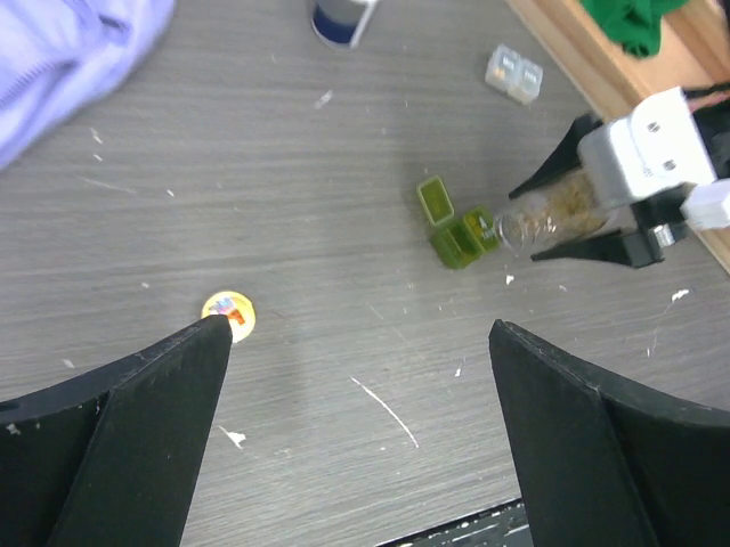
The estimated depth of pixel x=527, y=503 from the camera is 12 cm.
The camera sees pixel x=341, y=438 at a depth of 34 cm.
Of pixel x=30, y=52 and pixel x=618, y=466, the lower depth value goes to pixel x=618, y=466.
